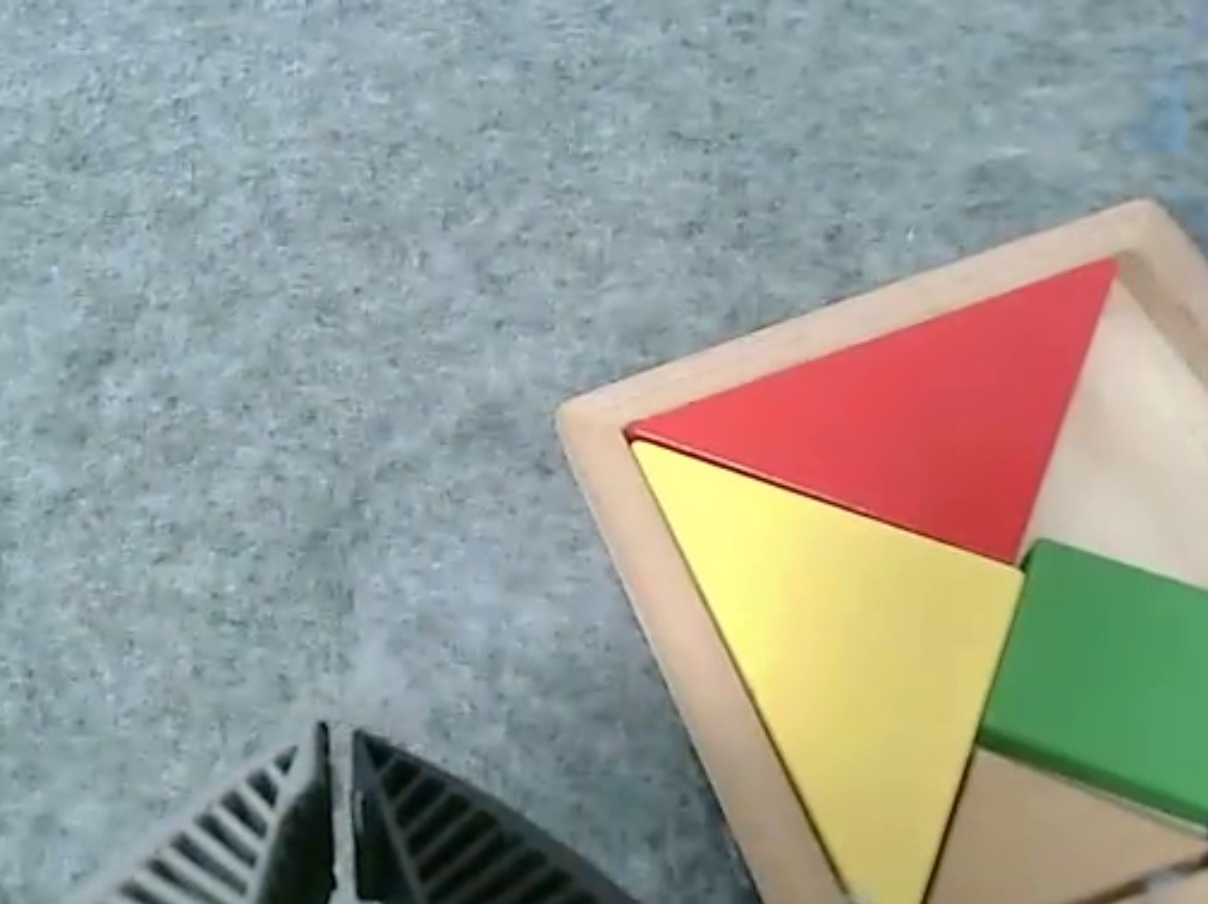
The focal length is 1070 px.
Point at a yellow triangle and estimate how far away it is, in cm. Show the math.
Position in the image: (859, 627)
Endpoints: (756, 709), (1020, 583)
Span in pixels = √((1020 − 756)² + (709 − 583)²) = 293 px
True span ≈ 4.8 cm
Depth = focal length × true span ÷ span in pixels = 1070 × 4.8 ÷ 293 = 17.5 cm
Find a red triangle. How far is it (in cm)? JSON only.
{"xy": [924, 429], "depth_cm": 19.1}
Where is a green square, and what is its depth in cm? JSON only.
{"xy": [1111, 680], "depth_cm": 16.8}
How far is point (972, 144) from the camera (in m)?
0.23
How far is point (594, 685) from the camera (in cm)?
19.1
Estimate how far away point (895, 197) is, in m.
0.22
